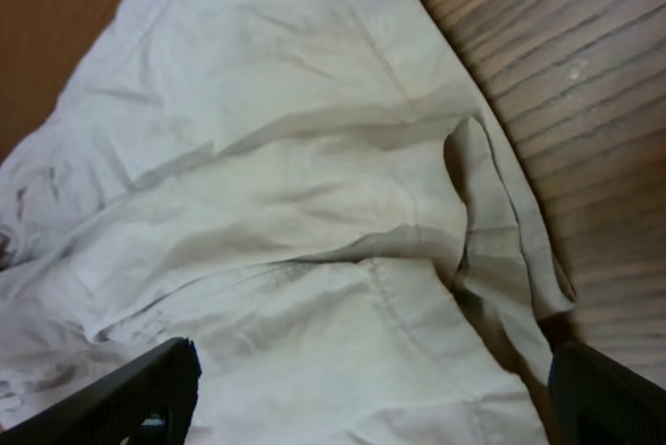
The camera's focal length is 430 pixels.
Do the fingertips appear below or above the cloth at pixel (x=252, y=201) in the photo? The fingertips appear below the cloth at pixel (x=252, y=201) in the photo.
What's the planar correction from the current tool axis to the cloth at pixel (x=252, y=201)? You'd move 6.9 centimeters to the left and 2.7 centimeters down.
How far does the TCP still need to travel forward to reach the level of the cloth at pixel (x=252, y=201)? 14.8 centimeters in the pointing direction.
